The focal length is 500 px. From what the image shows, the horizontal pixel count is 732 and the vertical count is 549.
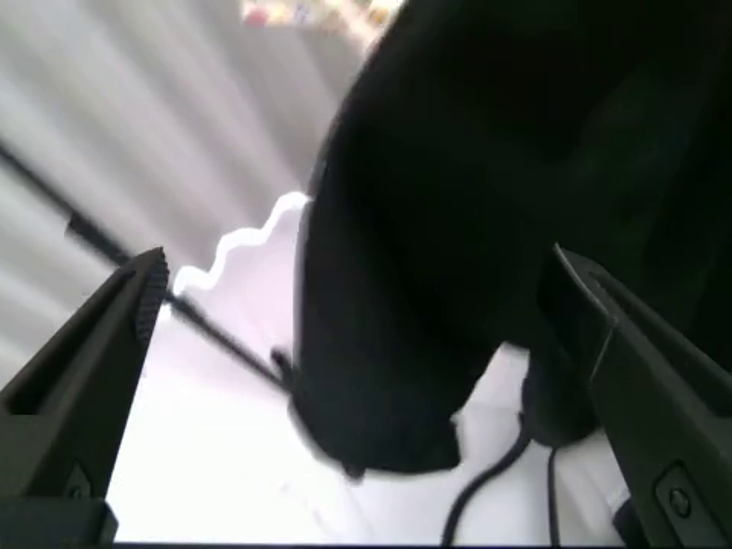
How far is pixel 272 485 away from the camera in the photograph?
107.8 cm

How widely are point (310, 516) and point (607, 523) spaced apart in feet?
1.901

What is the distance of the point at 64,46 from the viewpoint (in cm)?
97.6

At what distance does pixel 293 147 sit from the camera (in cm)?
142.3

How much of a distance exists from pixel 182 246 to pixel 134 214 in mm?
176

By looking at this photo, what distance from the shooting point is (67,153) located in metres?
1.092

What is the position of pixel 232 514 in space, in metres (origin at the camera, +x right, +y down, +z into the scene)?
(-0.300, 0.541, 1.067)

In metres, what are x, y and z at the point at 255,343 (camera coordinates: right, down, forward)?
(-0.304, 0.192, 1.319)

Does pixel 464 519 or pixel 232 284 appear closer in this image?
pixel 464 519

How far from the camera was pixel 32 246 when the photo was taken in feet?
3.784

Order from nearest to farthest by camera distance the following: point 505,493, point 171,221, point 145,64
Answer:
point 505,493
point 145,64
point 171,221

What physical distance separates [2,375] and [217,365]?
63.0 cm

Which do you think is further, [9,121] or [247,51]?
[247,51]

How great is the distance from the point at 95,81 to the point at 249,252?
64.0 centimetres

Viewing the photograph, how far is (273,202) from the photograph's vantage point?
150.0cm

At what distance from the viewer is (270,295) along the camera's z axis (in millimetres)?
1392

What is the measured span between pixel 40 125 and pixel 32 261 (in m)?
0.361

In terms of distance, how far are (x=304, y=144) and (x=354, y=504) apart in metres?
0.971

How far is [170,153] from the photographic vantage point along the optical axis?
1244 mm

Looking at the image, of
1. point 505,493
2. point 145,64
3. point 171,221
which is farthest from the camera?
point 171,221

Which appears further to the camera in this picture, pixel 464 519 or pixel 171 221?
pixel 171 221

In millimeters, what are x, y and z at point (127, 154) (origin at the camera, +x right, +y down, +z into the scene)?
(-601, -301, 1179)

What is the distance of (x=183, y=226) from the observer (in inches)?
54.25
